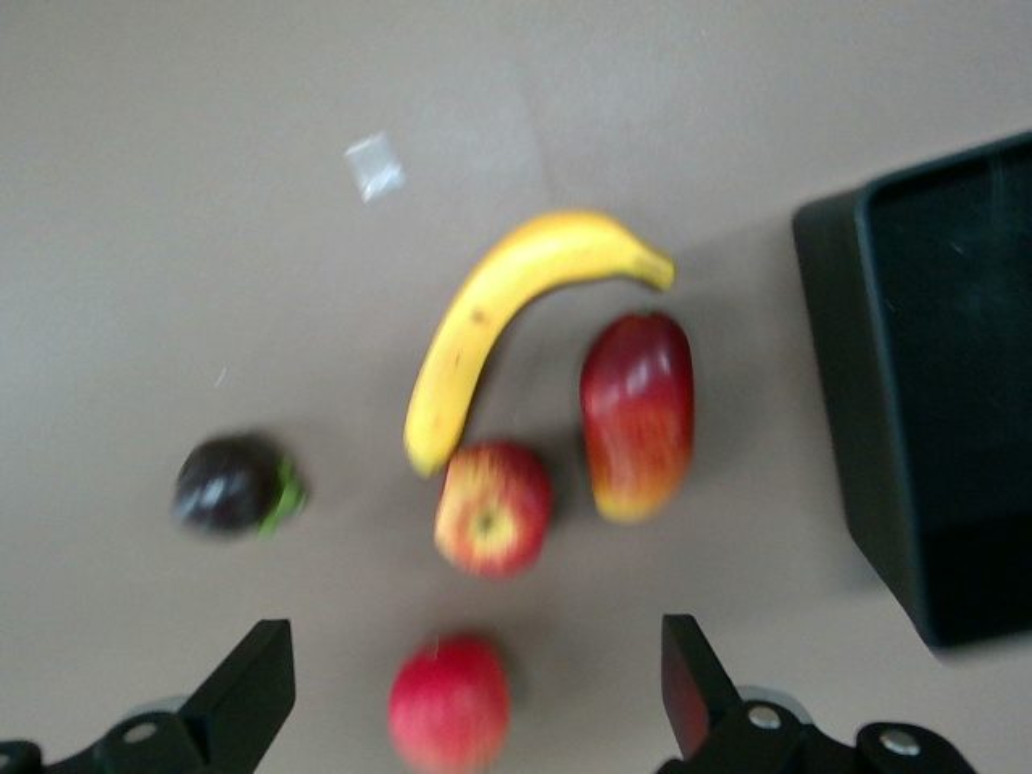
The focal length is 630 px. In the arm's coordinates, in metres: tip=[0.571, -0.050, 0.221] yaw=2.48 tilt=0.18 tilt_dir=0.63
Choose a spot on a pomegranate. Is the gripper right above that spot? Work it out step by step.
Pomegranate: at (449, 702)
Spot straight below the gripper: (522, 398)
Offset right in the image: about -0.045 m
Offset up in the image: about -0.176 m
Image right, in the arm's axes = (cos(yaw), sin(yaw)) = (cos(2.48), sin(2.48)) = (-0.789, 0.614)
Image up, in the arm's axes = (-sin(yaw), cos(yaw)) = (-0.614, -0.789)
Move = offset right * image right + offset up * image up = -0.045 * (-0.789, 0.614) + (-0.176) * (-0.614, -0.789) = (0.144, 0.111) m
New position = tip + move = (0.571, -0.050) + (0.144, 0.111) = (0.715, 0.061) m
Length of the move = sqrt(0.144^2 + 0.111^2) = 0.182 m
Lined up (within 0.02 m)? 0.182 >= 0.02, so no
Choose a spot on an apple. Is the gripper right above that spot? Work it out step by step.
Apple: at (492, 508)
Spot straight below the gripper: (522, 398)
Offset right in the image: about -0.015 m
Offset up in the image: about -0.048 m
Image right, in the arm's axes = (cos(yaw), sin(yaw)) = (cos(2.48), sin(2.48)) = (-0.789, 0.614)
Image up, in the arm's axes = (-sin(yaw), cos(yaw)) = (-0.614, -0.789)
Move = offset right * image right + offset up * image up = -0.015 * (-0.789, 0.614) + (-0.048) * (-0.614, -0.789) = (0.041, 0.029) m
New position = tip + move = (0.571, -0.050) + (0.041, 0.029) = (0.612, -0.021) m
Length of the move = sqrt(0.041^2 + 0.029^2) = 0.050 m
Lined up (within 0.02 m)? 0.050 >= 0.02, so no
